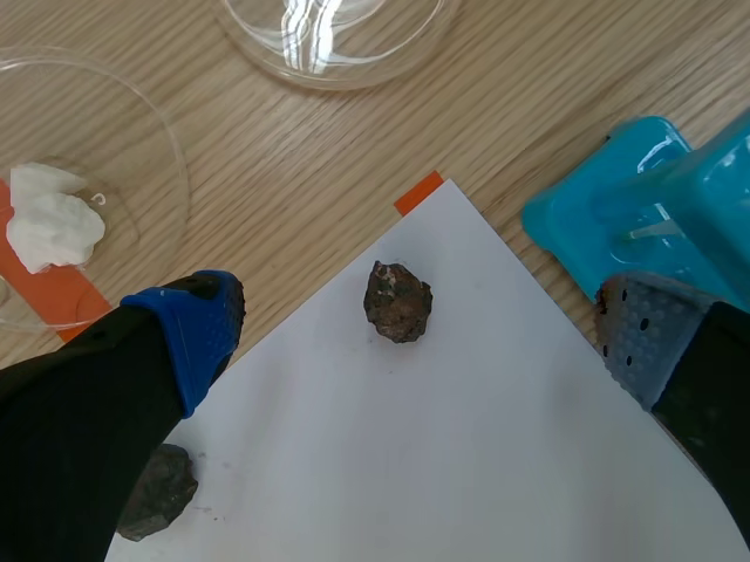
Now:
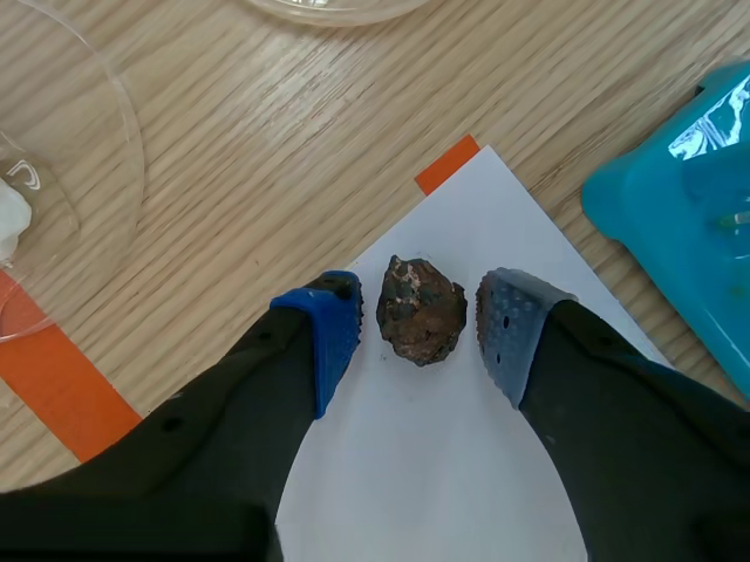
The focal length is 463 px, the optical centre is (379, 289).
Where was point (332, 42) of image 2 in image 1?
[331, 102]
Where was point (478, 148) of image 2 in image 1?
[442, 180]
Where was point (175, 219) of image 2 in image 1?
[211, 233]
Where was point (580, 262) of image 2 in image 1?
[521, 268]
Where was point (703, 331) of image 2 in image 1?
hidden
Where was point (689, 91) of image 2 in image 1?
[601, 139]
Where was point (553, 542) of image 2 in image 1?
[503, 488]
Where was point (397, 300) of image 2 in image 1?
[379, 292]
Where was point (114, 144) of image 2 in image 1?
[166, 177]
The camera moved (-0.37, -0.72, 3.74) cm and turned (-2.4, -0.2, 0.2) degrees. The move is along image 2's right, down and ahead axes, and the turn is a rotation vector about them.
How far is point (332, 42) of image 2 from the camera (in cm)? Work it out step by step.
Same point in image 1: (331, 102)
Lens distortion: small
With the camera's turn undone = (331, 102) rotated by (2.4, 0.2, -0.2) degrees = (331, 79)
Parallax in y = 79 − 42 = 37 px
Pixels from centre = 79 − 289 = -210 px
Depth = (focal length × move down − pixels from centre × move ahead) ÷ parallax = (463 × (-0.72) − (-210) × 3.74) ÷ 37 = (-333.36 − (-785.4)) ÷ 37 = 452.04 ÷ 37 = 12.2 cm
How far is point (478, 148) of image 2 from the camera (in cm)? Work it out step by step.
Same point in image 1: (442, 180)
Lens distortion: small
With the camera's turn undone = (442, 180) rotated by (2.4, 0.2, -0.2) degrees = (444, 159)
Parallax in x = 444 − 478 = -34 px
Pixels from centre = 444 − 379 = 65 px
Depth = (focal length × move right − pixels from centre × move ahead) ÷ parallax = (463 × (-0.37) − 65 × 3.74) ÷ (-34) = (-171.31 − 243.1) ÷ (-34) = -414.41 ÷ (-34) = 12.2 cm
